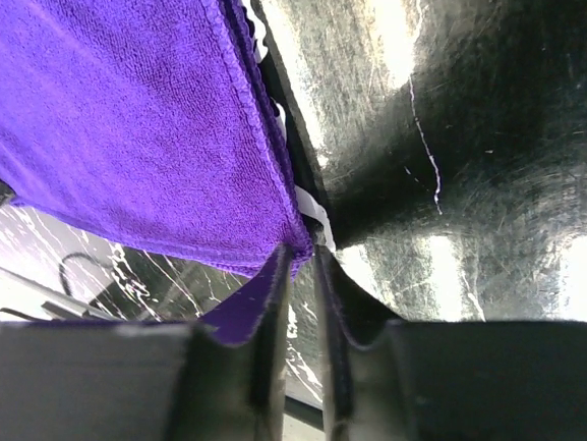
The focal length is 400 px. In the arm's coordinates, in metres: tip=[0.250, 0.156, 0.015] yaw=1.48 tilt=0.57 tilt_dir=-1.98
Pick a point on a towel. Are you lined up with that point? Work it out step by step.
Towel: pixel (126, 121)
Going straight down, the gripper lands at: (304, 250)
Gap right in the image ~ -0.078 m
Gap up in the image ~ 0.035 m
Image right, in the arm's axes = (cos(yaw), sin(yaw)) = (cos(1.48), sin(1.48)) = (0.091, 0.996)
Image up, in the arm's axes = (-sin(yaw), cos(yaw)) = (-0.996, 0.091)
Move = gap right * image right + gap up * image up = -0.078 * (0.091, 0.996) + 0.035 * (-0.996, 0.091) = (-0.042, -0.075) m
Target = tip + move = (0.250, 0.156) + (-0.042, -0.075) = (0.208, 0.081) m
Distance to move = sqrt((-0.042)**2 + (-0.075)**2) = 0.086 m
Lined up (within 0.02 m)? 0.086 >= 0.02, so no
